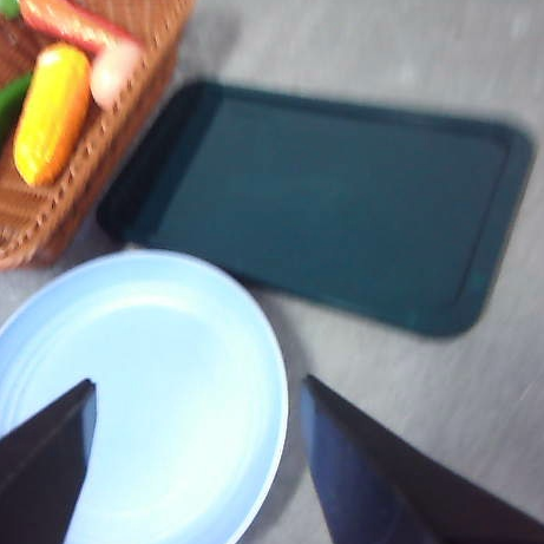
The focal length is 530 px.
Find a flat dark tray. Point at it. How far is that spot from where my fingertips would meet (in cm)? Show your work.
Where the fingertips would meet: at (201, 394), depth ≈ 12.3 cm
Flat dark tray: at (329, 197), depth ≈ 35.7 cm
Ahead = object depth - fingertip depth = 35.7 - 12.3 = 23.4 cm
Right of the fingertips ≈ 8.8 cm
Down from the fingertips ≈ -7.6 cm
Total distance = √(ahead² + right² + down²) = √(23.4² + 8.8² + (-7.6)²) = 26.1 cm
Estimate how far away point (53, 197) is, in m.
0.345
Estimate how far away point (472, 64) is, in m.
0.385
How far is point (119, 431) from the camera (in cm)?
31.6
